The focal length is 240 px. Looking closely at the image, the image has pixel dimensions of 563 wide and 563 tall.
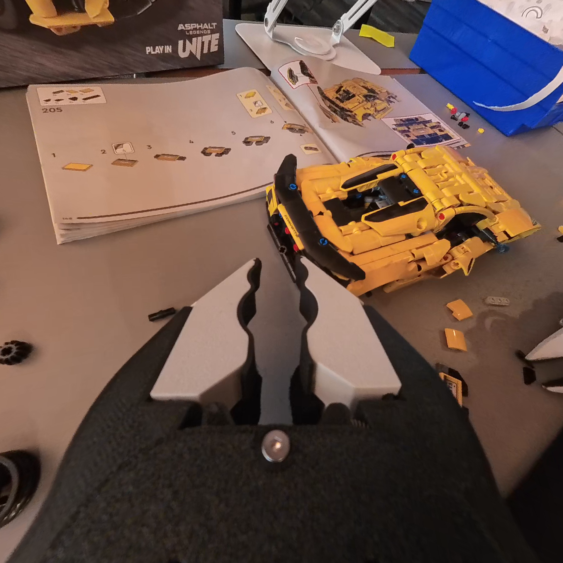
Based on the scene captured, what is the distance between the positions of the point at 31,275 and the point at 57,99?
0.19 m

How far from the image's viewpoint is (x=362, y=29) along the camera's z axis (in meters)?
0.50

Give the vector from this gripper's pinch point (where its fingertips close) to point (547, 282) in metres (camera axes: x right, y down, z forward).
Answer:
(0.287, 0.015, 0.102)

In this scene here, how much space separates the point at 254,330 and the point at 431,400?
0.405 feet

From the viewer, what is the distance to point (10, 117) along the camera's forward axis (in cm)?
21.3

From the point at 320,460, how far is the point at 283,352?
12.1 centimetres

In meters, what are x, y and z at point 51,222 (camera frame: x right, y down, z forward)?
(-0.172, -0.044, 0.177)

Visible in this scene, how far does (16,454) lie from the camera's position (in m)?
0.11

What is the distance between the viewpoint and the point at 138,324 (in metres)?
0.16

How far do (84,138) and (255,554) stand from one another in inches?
11.81

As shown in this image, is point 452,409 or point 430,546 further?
point 452,409

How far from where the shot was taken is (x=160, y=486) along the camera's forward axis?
0.04 metres

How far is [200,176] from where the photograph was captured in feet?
0.72

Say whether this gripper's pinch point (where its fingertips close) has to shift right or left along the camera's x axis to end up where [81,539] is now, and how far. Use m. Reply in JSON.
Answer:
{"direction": "left", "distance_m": 0.032}

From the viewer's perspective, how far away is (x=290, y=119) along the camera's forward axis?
0.27 m

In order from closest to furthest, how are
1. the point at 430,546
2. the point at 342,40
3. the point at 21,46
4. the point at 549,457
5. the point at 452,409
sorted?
the point at 430,546 → the point at 452,409 → the point at 549,457 → the point at 21,46 → the point at 342,40

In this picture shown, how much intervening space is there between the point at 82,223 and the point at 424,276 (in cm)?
27.1

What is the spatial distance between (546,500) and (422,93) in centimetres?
54.9

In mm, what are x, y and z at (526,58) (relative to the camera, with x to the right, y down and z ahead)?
(360, -329, 347)

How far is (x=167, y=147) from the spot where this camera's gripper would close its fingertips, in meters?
0.18

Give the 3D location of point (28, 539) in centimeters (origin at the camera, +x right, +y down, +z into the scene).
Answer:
(-4.4, 4.5, 4.1)

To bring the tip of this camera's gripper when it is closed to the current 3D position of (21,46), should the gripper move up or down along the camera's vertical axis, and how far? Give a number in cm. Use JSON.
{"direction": "up", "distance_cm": 19.6}

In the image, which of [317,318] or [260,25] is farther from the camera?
[260,25]

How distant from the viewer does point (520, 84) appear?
0.36m

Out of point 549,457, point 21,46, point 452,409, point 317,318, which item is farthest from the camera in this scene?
point 21,46

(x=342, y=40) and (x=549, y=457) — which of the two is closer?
(x=549, y=457)

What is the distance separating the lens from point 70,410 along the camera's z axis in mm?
130
